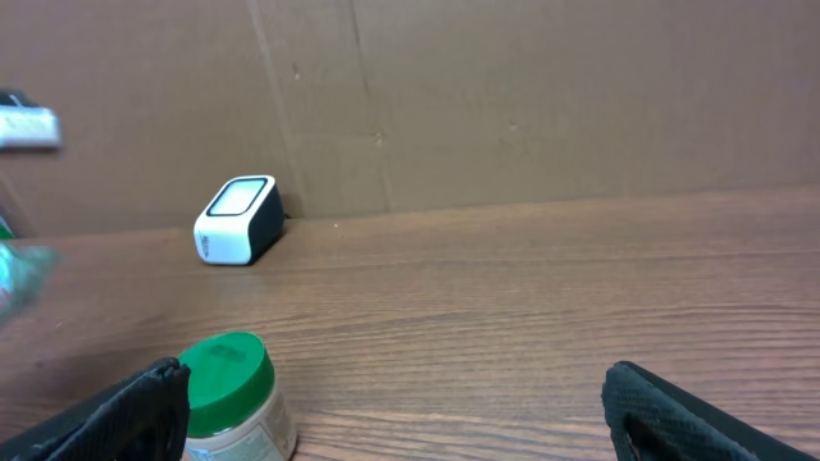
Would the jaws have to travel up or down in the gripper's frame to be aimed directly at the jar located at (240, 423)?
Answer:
Down.
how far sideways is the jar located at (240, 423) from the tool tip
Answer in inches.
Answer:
Left: 3.9 inches.
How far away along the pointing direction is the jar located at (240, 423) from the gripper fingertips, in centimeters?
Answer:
10.2 centimeters.
